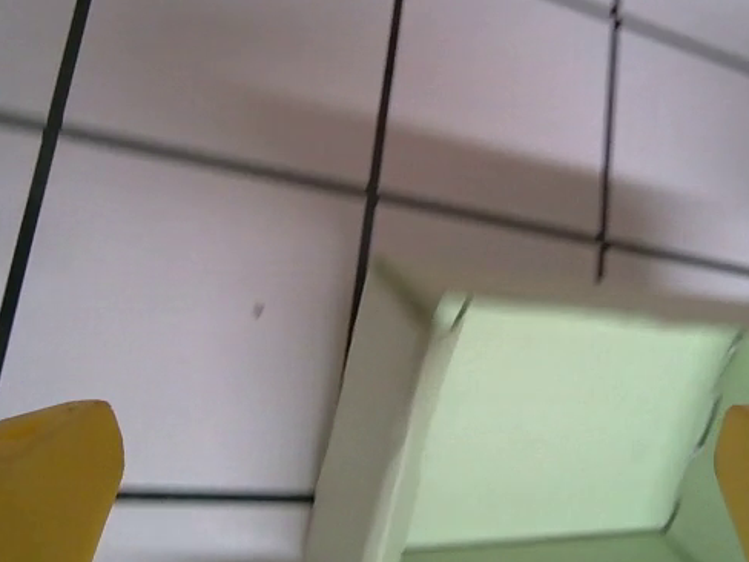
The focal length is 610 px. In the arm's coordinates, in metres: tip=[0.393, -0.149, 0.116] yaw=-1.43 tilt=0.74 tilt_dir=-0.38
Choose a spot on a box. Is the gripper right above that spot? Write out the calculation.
Box: pixel (576, 416)
Spot straight below the gripper: (275, 372)
Error right in the image ≈ 0.113 m
Error up in the image ≈ -0.021 m
Image right, in the arm's axes = (cos(yaw), sin(yaw)) = (cos(-1.43), sin(-1.43)) = (0.140, -0.990)
Image up, in the arm's axes = (-sin(yaw), cos(yaw)) = (0.990, 0.140)
Move = error right · image right + error up · image up = 0.113 · (0.140, -0.990) + (-0.021) · (0.990, 0.140) = (-0.005, -0.115) m
Target = tip + move = (0.393, -0.149) + (-0.005, -0.115) = (0.388, -0.264) m
Distance to move = √((-0.005)² + (-0.115)²) = 0.115 m
Lined up (within 0.02 m)? 0.115 ≥ 0.02, so no
